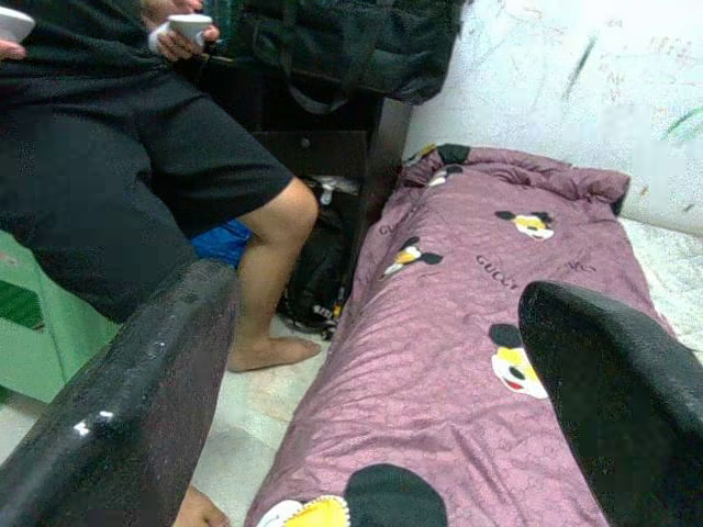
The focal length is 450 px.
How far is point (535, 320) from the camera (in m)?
0.10
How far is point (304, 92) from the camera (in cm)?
95.1
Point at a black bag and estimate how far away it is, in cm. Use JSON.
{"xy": [389, 48], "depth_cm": 86.3}
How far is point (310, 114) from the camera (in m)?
1.01
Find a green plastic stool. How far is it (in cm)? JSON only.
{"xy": [52, 332], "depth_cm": 72.9}
